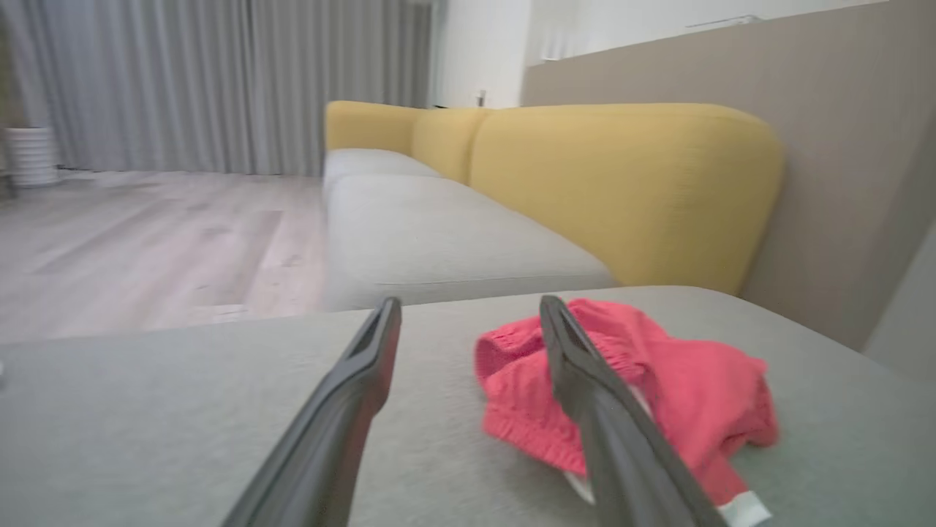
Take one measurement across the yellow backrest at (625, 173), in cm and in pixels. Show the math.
Actual size: about 41.6 cm
Edges: (617, 278), (631, 104)
Size in pixels = sqrt((631 - 617)^2 + (278 - 104)^2) = 175 px
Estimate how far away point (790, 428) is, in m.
0.290
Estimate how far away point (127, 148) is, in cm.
278.3
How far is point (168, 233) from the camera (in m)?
1.606
